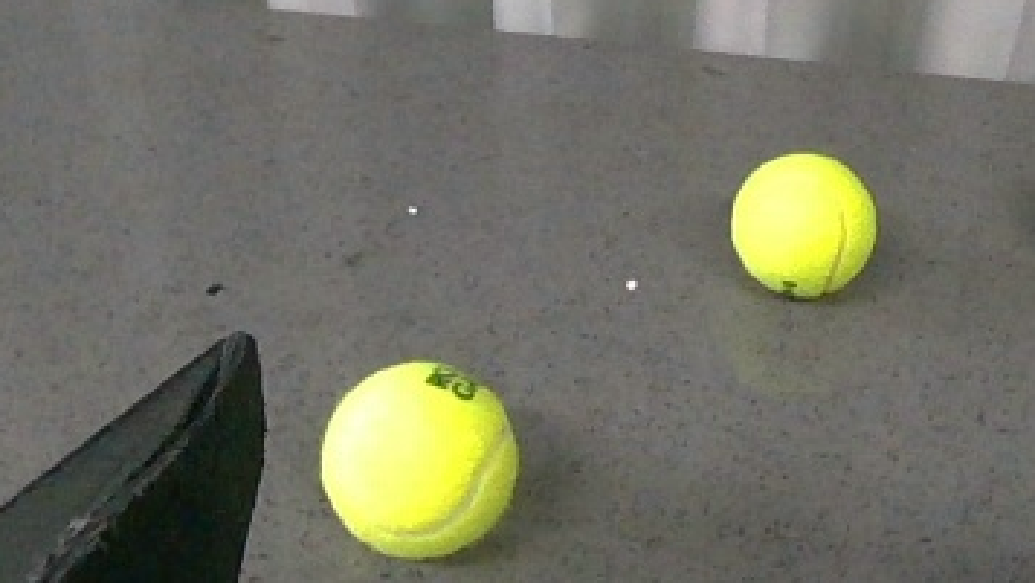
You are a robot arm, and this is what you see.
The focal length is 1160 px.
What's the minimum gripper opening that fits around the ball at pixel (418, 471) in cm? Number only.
6.5

